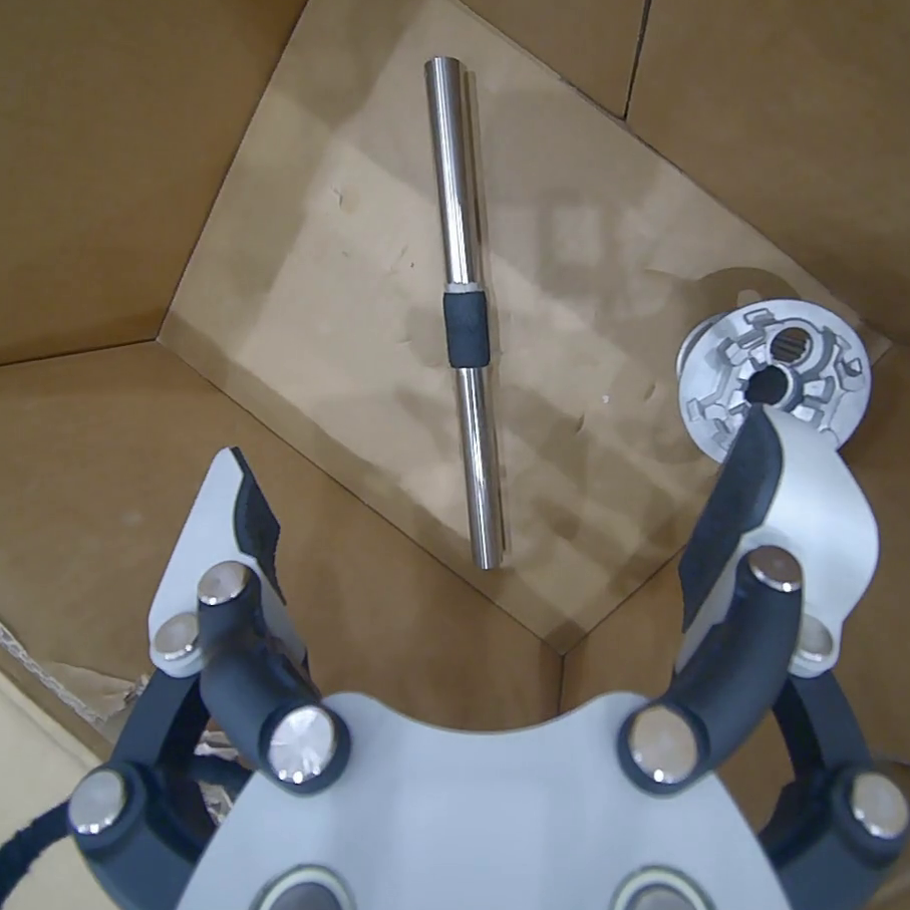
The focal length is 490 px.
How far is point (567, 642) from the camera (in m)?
0.255
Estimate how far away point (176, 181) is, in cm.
20.0
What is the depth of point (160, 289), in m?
0.235
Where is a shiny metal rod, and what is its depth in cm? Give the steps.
Position in the image: (462, 263)
Opposite edges: (444, 57), (486, 568)
Size in the image = sqrt((486 - 444)^2 + (568 - 57)^2) = 513 px
True size ≈ 22.6 cm
Depth = focal length * true size / size in the image = 490 * 22.6 / 513 = 21.6 cm
